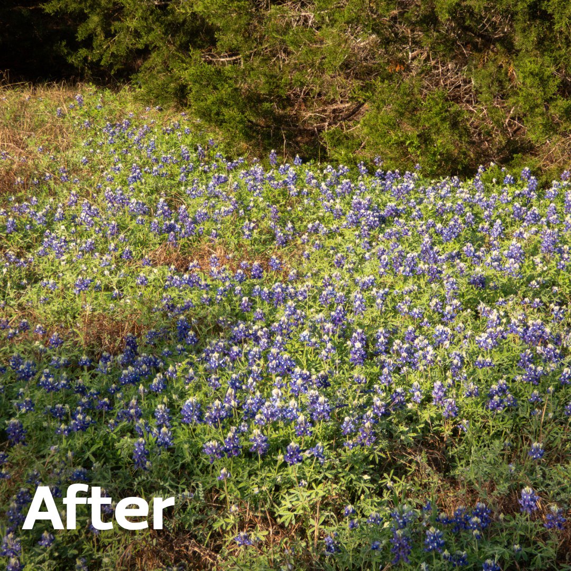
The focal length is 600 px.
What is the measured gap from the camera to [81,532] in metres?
2.88

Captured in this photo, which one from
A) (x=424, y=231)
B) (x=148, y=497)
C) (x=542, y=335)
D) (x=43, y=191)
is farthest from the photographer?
(x=43, y=191)

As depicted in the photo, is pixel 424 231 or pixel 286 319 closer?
pixel 286 319

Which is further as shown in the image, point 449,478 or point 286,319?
point 286,319

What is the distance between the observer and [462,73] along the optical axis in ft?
25.5

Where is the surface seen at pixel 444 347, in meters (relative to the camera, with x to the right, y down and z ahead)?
(1.07, 0.42, 4.05)

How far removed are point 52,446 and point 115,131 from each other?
6.36 meters

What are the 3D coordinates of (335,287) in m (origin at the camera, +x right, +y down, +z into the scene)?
(0.40, 0.02, 4.77)

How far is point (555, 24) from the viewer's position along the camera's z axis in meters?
6.49

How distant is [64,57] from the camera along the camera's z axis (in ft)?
38.5

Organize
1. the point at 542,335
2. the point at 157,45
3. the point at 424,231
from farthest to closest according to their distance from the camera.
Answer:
the point at 157,45, the point at 424,231, the point at 542,335

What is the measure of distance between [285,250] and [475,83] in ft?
11.4

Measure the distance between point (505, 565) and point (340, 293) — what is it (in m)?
2.25

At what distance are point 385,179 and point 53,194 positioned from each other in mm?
3936

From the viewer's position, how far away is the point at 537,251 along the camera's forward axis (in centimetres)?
553

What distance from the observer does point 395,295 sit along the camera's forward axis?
472cm

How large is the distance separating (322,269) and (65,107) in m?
6.45

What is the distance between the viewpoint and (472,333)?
4.21 meters

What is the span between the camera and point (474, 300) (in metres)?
4.73

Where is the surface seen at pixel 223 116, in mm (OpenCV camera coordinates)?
(-794, -2167, 7660)

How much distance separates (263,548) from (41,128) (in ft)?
24.9

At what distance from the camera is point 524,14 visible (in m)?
6.58

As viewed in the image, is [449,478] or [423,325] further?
[423,325]
